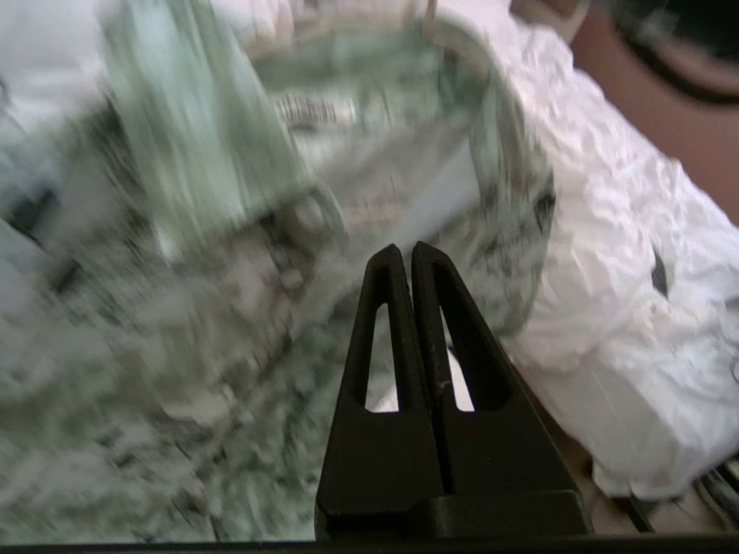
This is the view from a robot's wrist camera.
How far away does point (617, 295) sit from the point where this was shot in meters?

Approx. 1.078 m

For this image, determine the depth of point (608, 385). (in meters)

Approx. 1.125 m

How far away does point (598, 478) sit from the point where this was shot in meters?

Approx. 1.227 m

